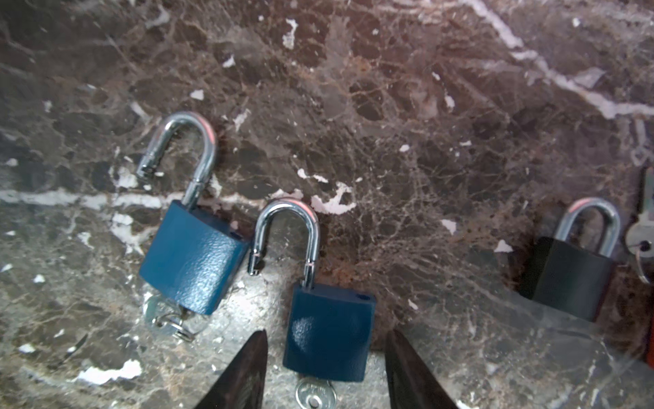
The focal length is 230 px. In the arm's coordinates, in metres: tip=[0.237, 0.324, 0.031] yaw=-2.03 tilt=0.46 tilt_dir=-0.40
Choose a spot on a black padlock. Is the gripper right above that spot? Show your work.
Black padlock: at (570, 279)
Going straight down, the gripper lands at: (322, 337)
Offset right in the picture ≈ 0.109 m
Offset up in the picture ≈ 0.021 m
Picture right, in the arm's axes = (cos(yaw), sin(yaw)) = (cos(-2.03), sin(-2.03)) = (-0.443, -0.896)
Picture up, in the arm's axes = (-sin(yaw), cos(yaw)) = (0.896, -0.443)
Move = offset right · picture right + offset up · picture up = 0.109 · (-0.443, -0.896) + 0.021 · (0.896, -0.443) = (-0.029, -0.107) m
Target = tip + move = (0.237, 0.324) + (-0.029, -0.107) = (0.208, 0.217) m
Distance to move = √((-0.029)² + (-0.107)²) = 0.111 m
Lined up (within 0.02 m)? 0.111 ≥ 0.02, so no
